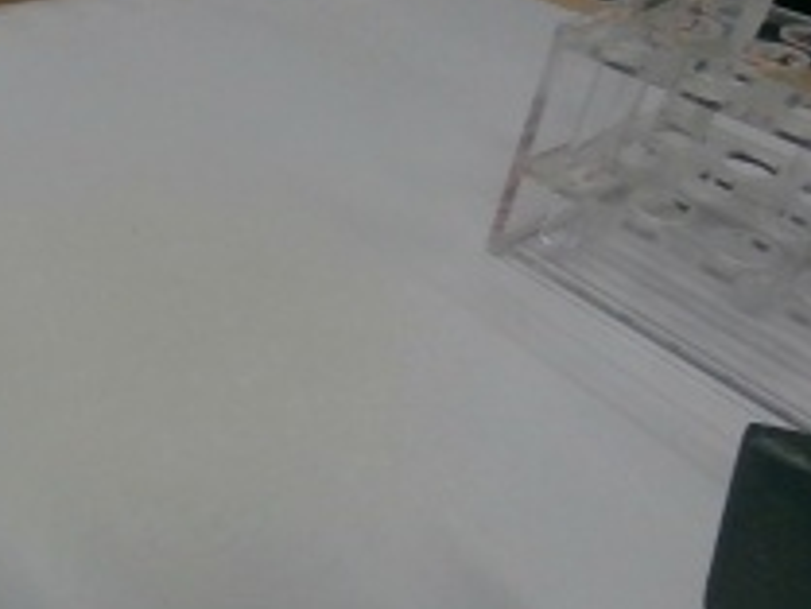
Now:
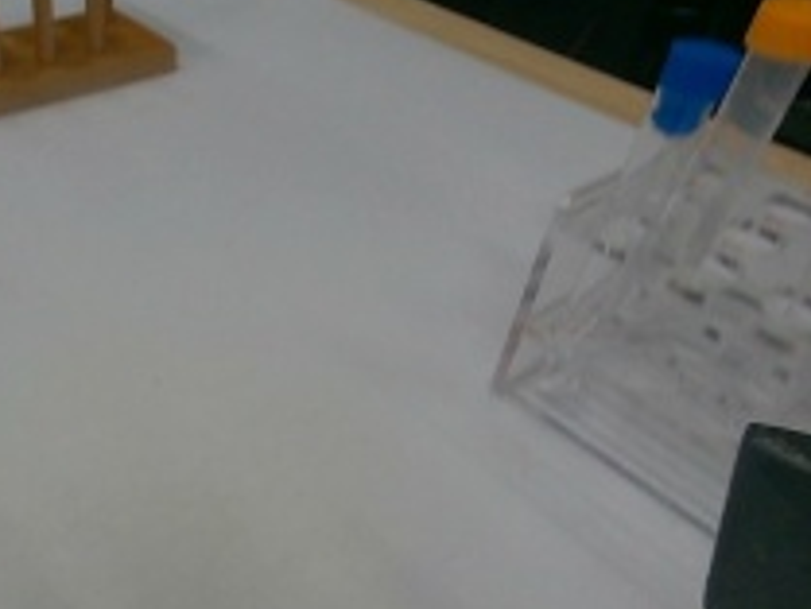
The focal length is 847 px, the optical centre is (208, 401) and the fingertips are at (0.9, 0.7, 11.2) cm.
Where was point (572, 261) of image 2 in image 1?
[573, 100]
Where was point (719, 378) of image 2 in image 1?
[730, 223]
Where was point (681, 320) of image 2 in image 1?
[690, 163]
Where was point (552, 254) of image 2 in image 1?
[550, 95]
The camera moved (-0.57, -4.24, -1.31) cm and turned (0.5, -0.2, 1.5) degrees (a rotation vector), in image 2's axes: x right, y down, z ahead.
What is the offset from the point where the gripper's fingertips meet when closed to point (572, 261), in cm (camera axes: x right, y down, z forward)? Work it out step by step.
Same point in image 1: (573, 100)
Lens distortion: small
Without the rotation = (573, 100) rotated by (-0.5, 0.2, -1.5) degrees = (567, 98)
Parallax in y = 98 − 261 = -163 px
Pixels from centre = 98 − 401 = -303 px
Depth = (focal length × move down − pixels from centre × move ahead) ÷ parallax = (847 × (-4.24) − (-303) × (-1.31)) ÷ (-163) = (-3591.28 − 396.93) ÷ (-163) = -3988.21 ÷ (-163) = 24.5 cm
Right of the camera = (x − centre x) × depth ÷ focal length = (572 − 208) × 24.5 ÷ 847 = 10.5 cm
Down from the camera = (y − centre y) × depth ÷ focal length = (261 − 401) × 24.5 ÷ 847 = -4.0 cm
From the fingertips = (right, down, depth) − fingertips = (10.5, -4.0, 24.5) − (0.9, 0.7, 11.2) = (9.6, -4.7, 13.3) cm
Would the fingertips close on that exact spot? no
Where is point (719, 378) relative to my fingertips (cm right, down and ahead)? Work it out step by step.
Same point in image 1: (730, 223)
Lens distortion: small
Without the rotation = (730, 223) rotated by (-0.5, 0.2, -1.5) degrees = (728, 217)
Parallax in y = 217 − 378 = -161 px
Pixels from centre = 217 − 401 = -184 px
Depth = (focal length × move down − pixels from centre × move ahead) ÷ parallax = (847 × (-4.24) − (-184) × (-1.31)) ÷ (-161) = (-3591.28 − 241.04) ÷ (-161) = -3832.32 ÷ (-161) = 23.8 cm
Right of the camera ≈ 14.5 cm
Down from the camera ≈ -0.7 cm
From the fingertips = (right, down, depth) − fingertips = (14.5, -0.7, 23.8) − (0.9, 0.7, 11.2) = (13.6, -1.4, 12.6) cm
Would the fingertips close on that exact spot? no
